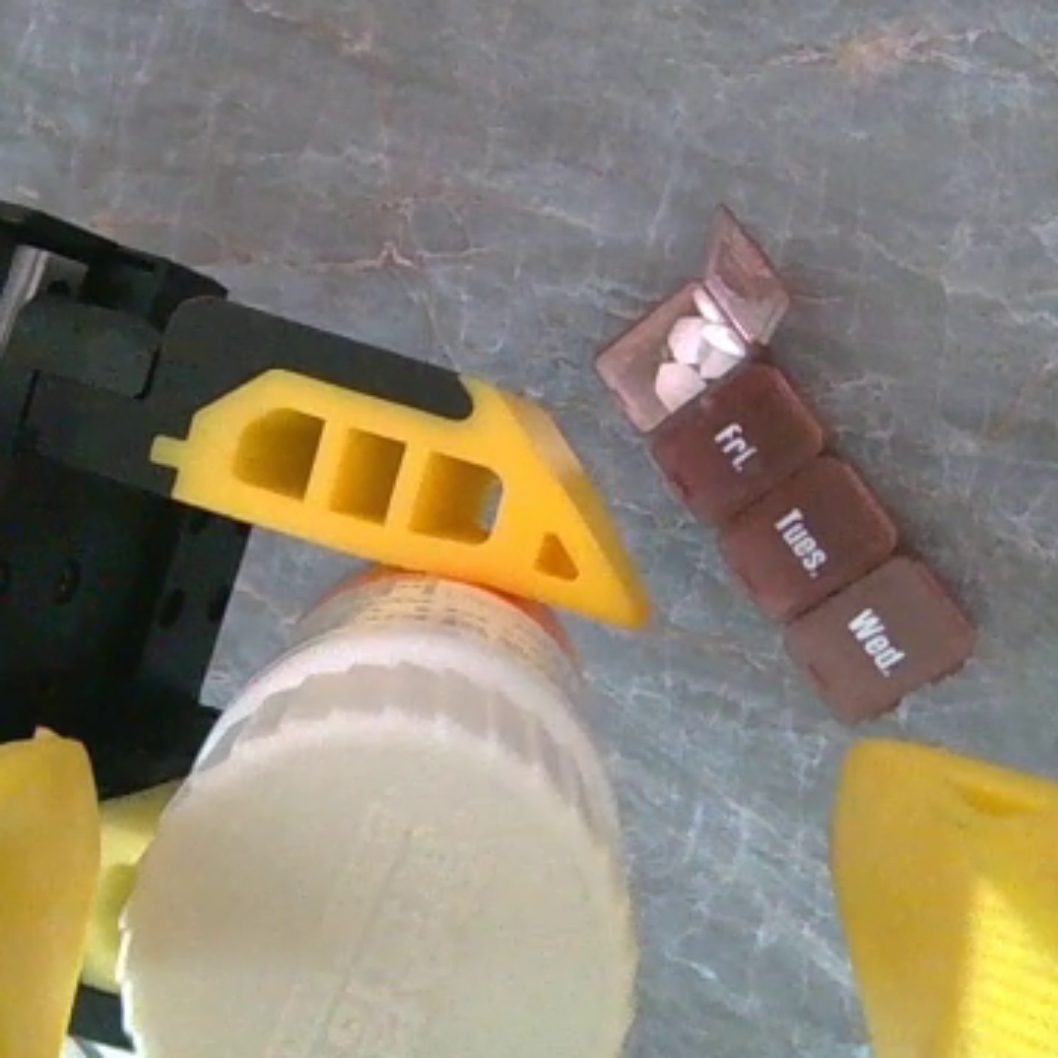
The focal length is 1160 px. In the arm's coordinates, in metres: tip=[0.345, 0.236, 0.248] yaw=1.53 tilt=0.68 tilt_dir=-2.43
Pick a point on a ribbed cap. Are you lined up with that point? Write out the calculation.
Ribbed cap: pixel (376, 873)
Where the gripper would land if lowered straight down: (465, 794)
Gap right in the picture: about -0.005 m
Gap up in the picture: about -0.005 m
Picture right, in the arm's axes = (cos(yaw), sin(yaw)) = (cos(1.53), sin(1.53)) = (0.041, 0.999)
Picture up, in the arm's axes = (-sin(yaw), cos(yaw)) = (-0.999, 0.041)
Move = gap right * picture right + gap up * picture up = -0.005 * (0.041, 0.999) + (-0.005) * (-0.999, 0.041) = (0.005, -0.005) m
New position = tip + move = (0.345, 0.236) + (0.005, -0.005) = (0.350, 0.231) m
Length of the move = sqrt(0.005^2 + (-0.005)^2) = 0.007 m
Lined up (within 0.02 m)? 0.007 < 0.02, so yes
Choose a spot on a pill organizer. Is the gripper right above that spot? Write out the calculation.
Pill organizer: pixel (787, 500)
Where the gripper would land if lowered straight down: (465, 794)
Gap right in the picture: about -0.023 m (measured in the arm's xy plane; from this camera angle, the point appears right of the landing spot)
Gap up in the picture: about 0.005 m
Picture right, in the arm's axes = (cos(yaw), sin(yaw)) = (cos(1.53), sin(1.53)) = (0.041, 0.999)
Picture up, in the arm's axes = (-sin(yaw), cos(yaw)) = (-0.999, 0.041)
Move = gap right * picture right + gap up * picture up = -0.023 * (0.041, 0.999) + 0.005 * (-0.999, 0.041) = (-0.006, -0.023) m
New position = tip + move = (0.345, 0.236) + (-0.006, -0.023) = (0.339, 0.213) m
Length of the move = sqrt((-0.006)^2 + (-0.023)^2) = 0.024 m
Lined up (within 0.02 m)? 0.024 >= 0.02, so no
